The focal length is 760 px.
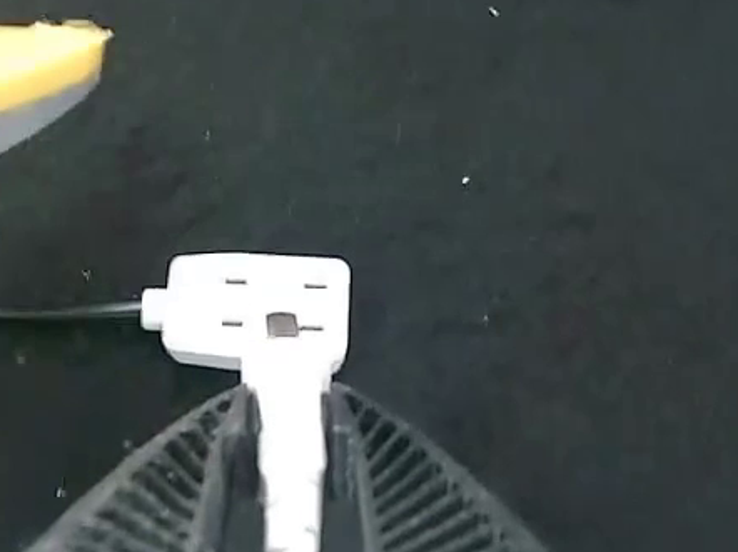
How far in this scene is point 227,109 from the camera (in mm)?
238

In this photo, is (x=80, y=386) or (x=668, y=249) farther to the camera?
(x=668, y=249)

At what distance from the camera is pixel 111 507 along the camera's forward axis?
0.093 metres

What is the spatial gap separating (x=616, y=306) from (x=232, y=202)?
12.0 centimetres

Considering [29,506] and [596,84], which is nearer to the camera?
[29,506]

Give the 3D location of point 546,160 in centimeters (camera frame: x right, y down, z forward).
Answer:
(5.6, -3.6, 24.4)

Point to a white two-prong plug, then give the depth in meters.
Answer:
[291, 486], 0.122 meters

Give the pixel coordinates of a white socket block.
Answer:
(259, 312)

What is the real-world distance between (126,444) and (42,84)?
4.26 inches

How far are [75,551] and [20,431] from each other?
0.429 ft

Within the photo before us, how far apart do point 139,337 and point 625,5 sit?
196 mm

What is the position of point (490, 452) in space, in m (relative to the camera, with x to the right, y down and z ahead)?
(0.034, 0.050, 0.213)

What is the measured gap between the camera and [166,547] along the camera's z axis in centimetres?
8.8

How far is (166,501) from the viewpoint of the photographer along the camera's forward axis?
0.096 metres

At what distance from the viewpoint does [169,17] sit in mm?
245

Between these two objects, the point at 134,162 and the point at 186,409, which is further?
the point at 134,162

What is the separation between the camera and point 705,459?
22.0 cm

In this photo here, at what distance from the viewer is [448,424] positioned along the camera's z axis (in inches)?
8.45

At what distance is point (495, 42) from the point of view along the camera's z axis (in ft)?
0.840
